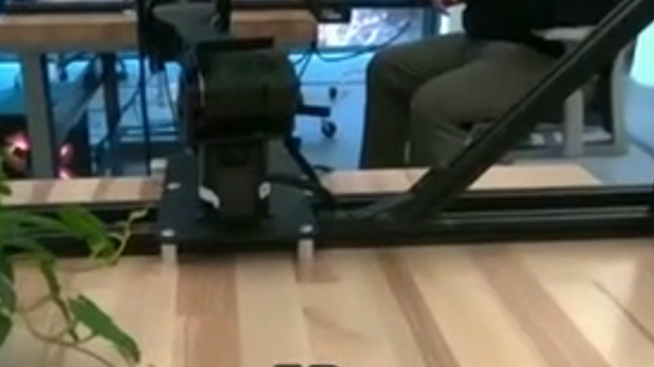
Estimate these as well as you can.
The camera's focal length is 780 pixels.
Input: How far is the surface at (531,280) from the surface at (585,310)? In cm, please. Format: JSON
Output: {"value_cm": 5.4}
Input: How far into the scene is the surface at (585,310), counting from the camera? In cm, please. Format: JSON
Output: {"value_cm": 56.1}
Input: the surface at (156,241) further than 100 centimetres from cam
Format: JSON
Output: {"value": false}
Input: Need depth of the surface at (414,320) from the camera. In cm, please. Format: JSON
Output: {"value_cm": 54.3}
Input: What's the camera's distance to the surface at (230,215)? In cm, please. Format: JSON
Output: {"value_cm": 62.8}
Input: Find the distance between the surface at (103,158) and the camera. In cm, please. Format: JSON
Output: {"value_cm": 281.3}
